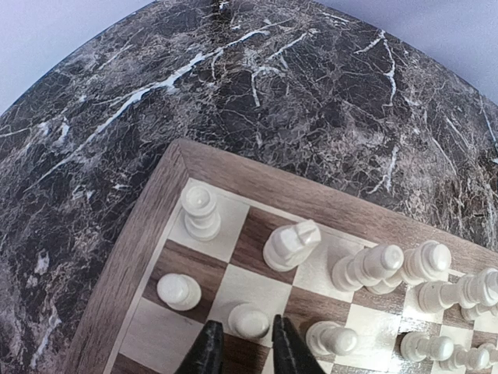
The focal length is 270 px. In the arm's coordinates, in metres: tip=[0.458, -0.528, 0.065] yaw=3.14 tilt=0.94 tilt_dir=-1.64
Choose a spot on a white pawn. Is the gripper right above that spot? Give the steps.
White pawn: at (249, 319)
Going straight down, the gripper lands at: (247, 329)
Offset right in the picture: about 0.001 m
Offset up in the picture: about 0.004 m
Picture right, in the arm's axes = (cos(yaw), sin(yaw)) = (cos(3.14), sin(3.14)) = (-1.000, 0.002)
Picture up, in the arm's axes = (-sin(yaw), cos(yaw)) = (-0.002, -1.000)
Move = offset right * picture right + offset up * picture up = 0.001 * (-1.000, 0.002) + 0.004 * (-0.002, -1.000) = (-0.001, -0.004) m
Goal = tip + move = (0.458, -0.528) + (-0.001, -0.004) = (0.457, -0.532) m
Length of the move = sqrt((-0.001)^2 + (-0.004)^2) = 0.004 m
Lined up (within 0.02 m)? 0.004 < 0.02, so yes
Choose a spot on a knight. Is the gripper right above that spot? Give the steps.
Knight: at (292, 243)
Going straight down, the gripper lands at: (247, 329)
Offset right in the picture: about 0.013 m
Offset up in the picture: about 0.028 m
Picture right, in the arm's axes = (cos(yaw), sin(yaw)) = (cos(3.14), sin(3.14)) = (-1.000, 0.002)
Picture up, in the arm's axes = (-sin(yaw), cos(yaw)) = (-0.002, -1.000)
Move = offset right * picture right + offset up * picture up = 0.013 * (-1.000, 0.002) + 0.028 * (-0.002, -1.000) = (-0.013, -0.028) m
Goal = tip + move = (0.458, -0.528) + (-0.013, -0.028) = (0.445, -0.556) m
Length of the move = sqrt((-0.013)^2 + (-0.028)^2) = 0.031 m
Lined up (within 0.02 m)? 0.031 >= 0.02, so no
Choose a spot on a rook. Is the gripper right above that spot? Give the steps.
Rook: at (200, 211)
Going straight down, the gripper lands at: (247, 329)
Offset right in the picture: about -0.018 m
Offset up in the picture: about 0.041 m
Picture right, in the arm's axes = (cos(yaw), sin(yaw)) = (cos(3.14), sin(3.14)) = (-1.000, 0.002)
Picture up, in the arm's axes = (-sin(yaw), cos(yaw)) = (-0.002, -1.000)
Move = offset right * picture right + offset up * picture up = -0.018 * (-1.000, 0.002) + 0.041 * (-0.002, -1.000) = (0.018, -0.041) m
Goal = tip + move = (0.458, -0.528) + (0.018, -0.041) = (0.476, -0.569) m
Length of the move = sqrt(0.018^2 + (-0.041)^2) = 0.045 m
Lined up (within 0.02 m)? 0.045 >= 0.02, so no
